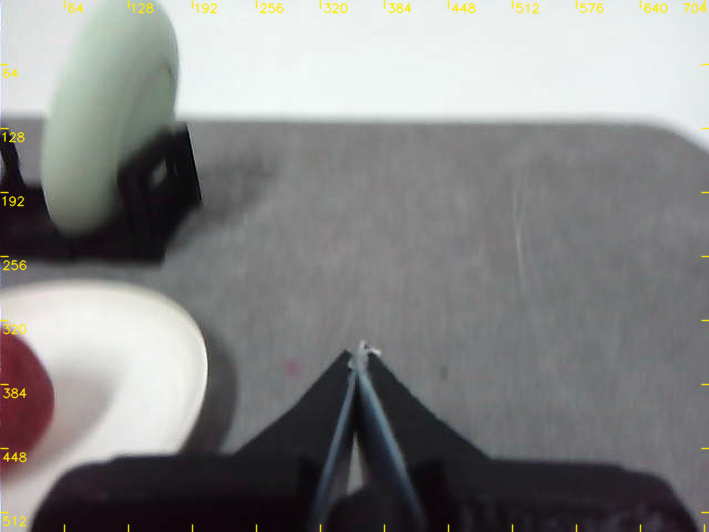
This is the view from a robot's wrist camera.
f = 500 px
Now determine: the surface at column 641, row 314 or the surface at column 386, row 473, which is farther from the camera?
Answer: the surface at column 641, row 314
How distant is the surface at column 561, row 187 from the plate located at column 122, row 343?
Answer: 17.0 inches
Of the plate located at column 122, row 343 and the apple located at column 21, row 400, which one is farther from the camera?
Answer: the plate
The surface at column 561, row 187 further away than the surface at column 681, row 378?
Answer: yes
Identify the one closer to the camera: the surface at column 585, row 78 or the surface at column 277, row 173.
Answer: the surface at column 277, row 173
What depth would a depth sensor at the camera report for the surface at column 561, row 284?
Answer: 14.7 inches
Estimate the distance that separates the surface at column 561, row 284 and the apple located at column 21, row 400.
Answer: 13.3 inches
